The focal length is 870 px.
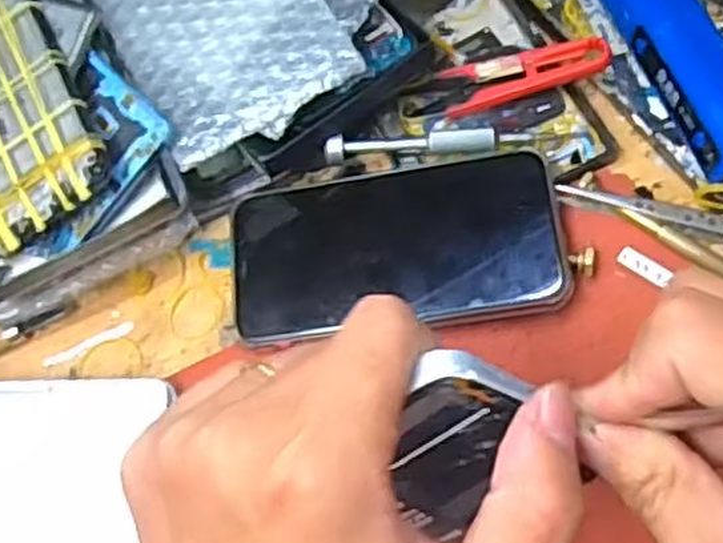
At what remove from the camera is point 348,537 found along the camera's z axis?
0.668 feet

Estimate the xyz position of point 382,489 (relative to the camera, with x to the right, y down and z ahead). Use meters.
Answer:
(0.005, 0.051, 0.208)

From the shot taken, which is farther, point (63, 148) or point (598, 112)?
point (598, 112)

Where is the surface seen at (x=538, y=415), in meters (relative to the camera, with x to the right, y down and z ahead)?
(0.045, 0.037, 0.221)

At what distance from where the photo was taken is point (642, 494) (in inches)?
8.88

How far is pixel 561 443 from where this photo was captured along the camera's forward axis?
218 mm

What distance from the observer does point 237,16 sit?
0.39 meters

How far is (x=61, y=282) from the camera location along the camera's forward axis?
40.8 cm

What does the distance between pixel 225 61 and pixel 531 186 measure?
0.486 ft

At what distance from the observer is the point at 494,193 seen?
387mm

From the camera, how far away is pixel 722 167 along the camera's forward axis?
371mm

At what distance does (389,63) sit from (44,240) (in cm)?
17.2

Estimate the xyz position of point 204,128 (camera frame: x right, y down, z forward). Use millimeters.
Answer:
(-68, -62, 376)

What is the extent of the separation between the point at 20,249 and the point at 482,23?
250mm

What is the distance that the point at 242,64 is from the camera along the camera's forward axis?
0.39 m

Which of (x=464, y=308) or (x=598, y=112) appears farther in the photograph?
(x=598, y=112)

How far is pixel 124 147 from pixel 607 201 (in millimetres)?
216

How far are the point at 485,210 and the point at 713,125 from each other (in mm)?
107

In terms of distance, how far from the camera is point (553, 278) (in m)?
0.37

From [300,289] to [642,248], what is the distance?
0.15 metres
